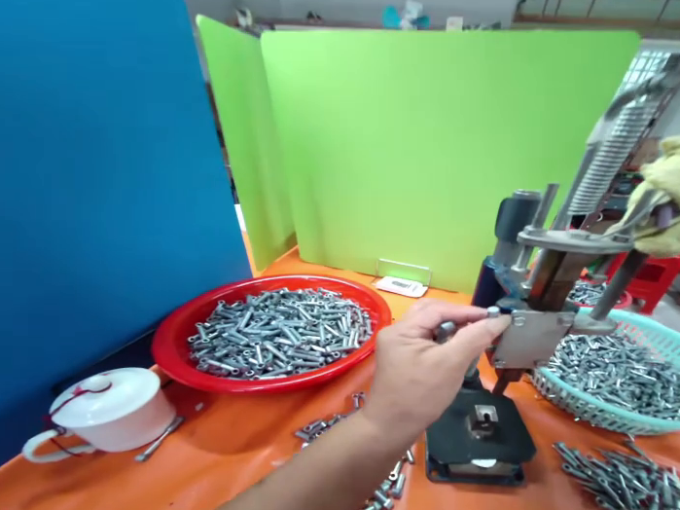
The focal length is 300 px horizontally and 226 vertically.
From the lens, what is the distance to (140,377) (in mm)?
387

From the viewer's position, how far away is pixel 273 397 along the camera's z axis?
440 mm

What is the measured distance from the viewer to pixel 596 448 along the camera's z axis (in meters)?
0.292

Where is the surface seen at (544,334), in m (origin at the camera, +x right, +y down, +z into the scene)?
(0.168, 0.086, 0.211)

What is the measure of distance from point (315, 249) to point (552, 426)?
72.7 cm

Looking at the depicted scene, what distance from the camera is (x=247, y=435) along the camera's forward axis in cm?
38.5

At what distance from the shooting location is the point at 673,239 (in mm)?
167

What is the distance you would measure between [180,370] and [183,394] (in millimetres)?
107

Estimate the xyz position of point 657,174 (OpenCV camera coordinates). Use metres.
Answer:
(0.201, -0.069, 0.165)

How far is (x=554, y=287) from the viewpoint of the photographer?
192 millimetres

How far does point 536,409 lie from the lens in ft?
1.194

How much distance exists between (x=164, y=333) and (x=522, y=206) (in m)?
0.512

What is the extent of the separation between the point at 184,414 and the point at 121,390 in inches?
4.47

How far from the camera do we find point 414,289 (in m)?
0.726

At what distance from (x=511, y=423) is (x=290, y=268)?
70.4 cm

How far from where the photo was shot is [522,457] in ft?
0.933

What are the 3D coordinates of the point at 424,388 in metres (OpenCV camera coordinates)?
(0.050, 0.106, 0.162)
